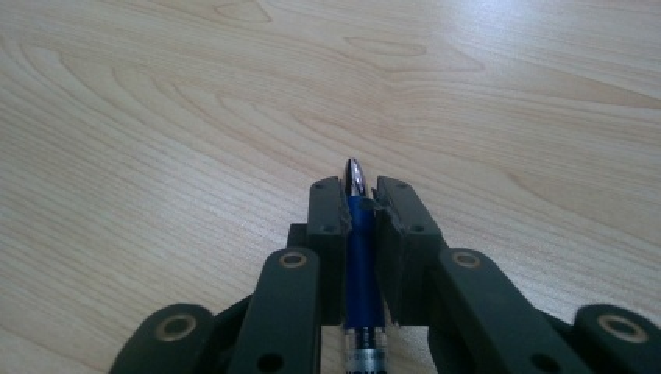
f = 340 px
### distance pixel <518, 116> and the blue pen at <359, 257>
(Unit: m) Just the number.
0.093

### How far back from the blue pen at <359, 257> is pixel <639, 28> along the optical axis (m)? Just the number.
0.065

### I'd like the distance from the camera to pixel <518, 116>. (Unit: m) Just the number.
0.131

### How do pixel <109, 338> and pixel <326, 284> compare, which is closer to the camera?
pixel <326, 284>

